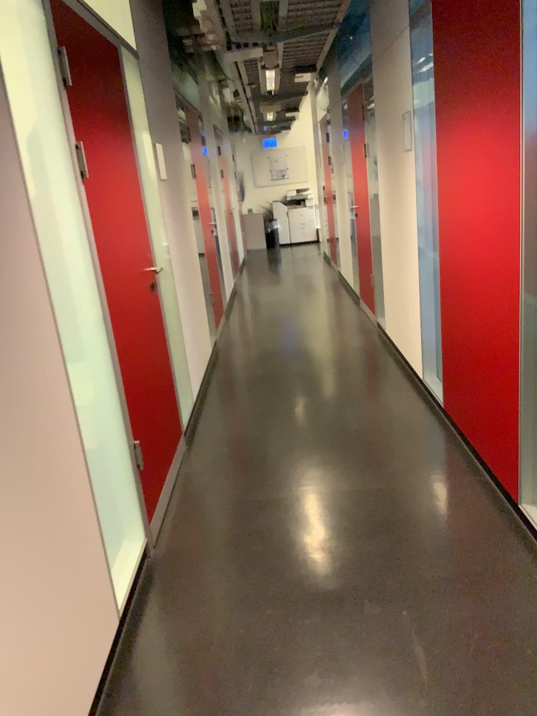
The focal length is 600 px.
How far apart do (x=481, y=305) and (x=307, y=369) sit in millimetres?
2162

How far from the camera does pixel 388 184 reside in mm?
4062

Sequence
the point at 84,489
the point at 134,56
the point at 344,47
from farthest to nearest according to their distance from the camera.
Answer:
the point at 344,47 > the point at 134,56 > the point at 84,489

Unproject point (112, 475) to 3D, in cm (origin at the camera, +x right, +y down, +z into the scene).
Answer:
(-55, 44, 211)

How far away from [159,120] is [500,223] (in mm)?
2248

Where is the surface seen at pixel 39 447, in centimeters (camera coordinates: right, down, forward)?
(-58, 25, 151)

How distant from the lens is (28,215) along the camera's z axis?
150cm

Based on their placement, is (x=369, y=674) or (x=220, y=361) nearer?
(x=369, y=674)

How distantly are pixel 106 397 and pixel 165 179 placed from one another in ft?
7.07

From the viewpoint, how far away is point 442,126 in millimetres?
2811

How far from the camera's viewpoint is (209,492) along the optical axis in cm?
293

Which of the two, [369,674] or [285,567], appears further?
[285,567]

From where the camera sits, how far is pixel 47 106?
198 centimetres

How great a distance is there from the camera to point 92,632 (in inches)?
67.9

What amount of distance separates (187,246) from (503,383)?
2714mm

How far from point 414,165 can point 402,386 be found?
1413 mm

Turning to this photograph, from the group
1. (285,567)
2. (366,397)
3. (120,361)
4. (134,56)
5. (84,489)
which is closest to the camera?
(84,489)

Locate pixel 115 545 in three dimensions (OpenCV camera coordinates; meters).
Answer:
(-0.52, 0.66, 2.02)

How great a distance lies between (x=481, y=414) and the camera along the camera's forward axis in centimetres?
270

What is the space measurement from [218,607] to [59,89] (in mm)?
1871

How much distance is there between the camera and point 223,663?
1.87 metres

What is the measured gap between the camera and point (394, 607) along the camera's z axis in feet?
6.63

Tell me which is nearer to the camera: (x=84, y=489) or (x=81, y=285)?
(x=84, y=489)
